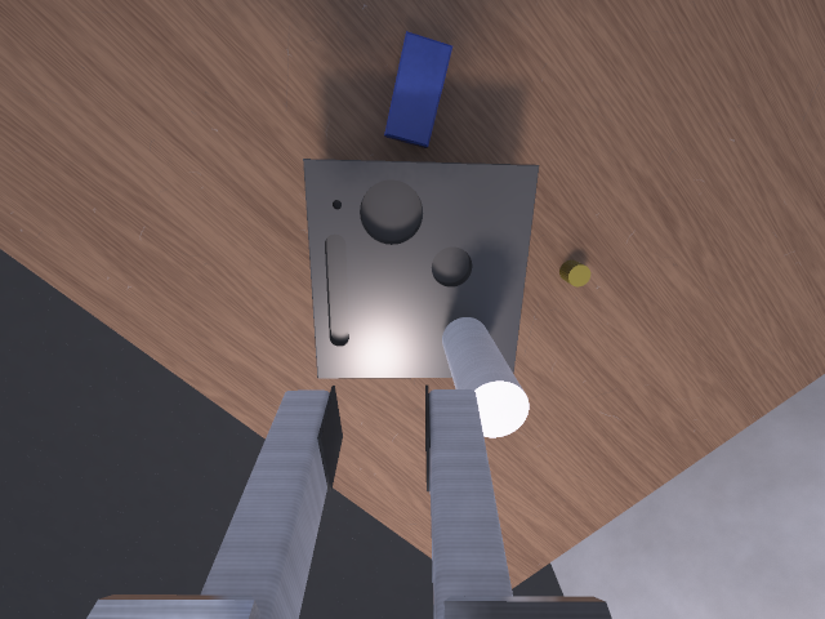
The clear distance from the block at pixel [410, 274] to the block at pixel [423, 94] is 0.4 in.
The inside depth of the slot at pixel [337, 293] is 0.2 in.
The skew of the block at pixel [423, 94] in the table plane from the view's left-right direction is 76 deg.
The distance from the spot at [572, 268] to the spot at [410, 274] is 4.8 in.
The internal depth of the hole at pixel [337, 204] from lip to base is 0.2 in.
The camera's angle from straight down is 20 deg.
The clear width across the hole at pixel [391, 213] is 1.2 in.
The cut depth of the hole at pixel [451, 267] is 0.3 in.
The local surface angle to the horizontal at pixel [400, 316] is 0 deg.
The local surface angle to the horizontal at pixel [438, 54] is 0 deg.
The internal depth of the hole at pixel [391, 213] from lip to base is 0.4 in.
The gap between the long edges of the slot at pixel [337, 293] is 0.4 in.
